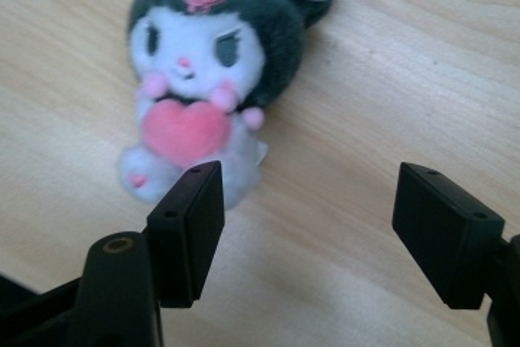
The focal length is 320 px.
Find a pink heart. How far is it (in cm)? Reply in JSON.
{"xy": [185, 132], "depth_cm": 11.1}
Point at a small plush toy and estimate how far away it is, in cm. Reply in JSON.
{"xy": [215, 48], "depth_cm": 11.3}
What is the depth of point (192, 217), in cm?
7.2
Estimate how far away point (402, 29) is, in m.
0.16
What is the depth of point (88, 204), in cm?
16.6
